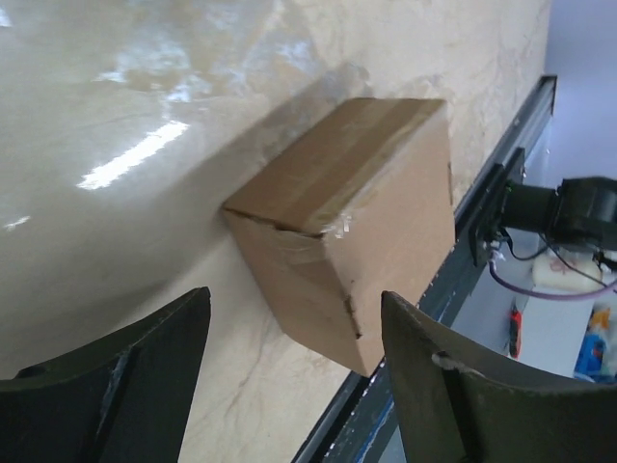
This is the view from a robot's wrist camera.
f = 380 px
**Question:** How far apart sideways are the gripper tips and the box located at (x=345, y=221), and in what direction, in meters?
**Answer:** Right: 0.020 m.

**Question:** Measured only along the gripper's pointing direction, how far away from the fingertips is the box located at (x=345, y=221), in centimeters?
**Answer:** Roughly 1.9 cm.

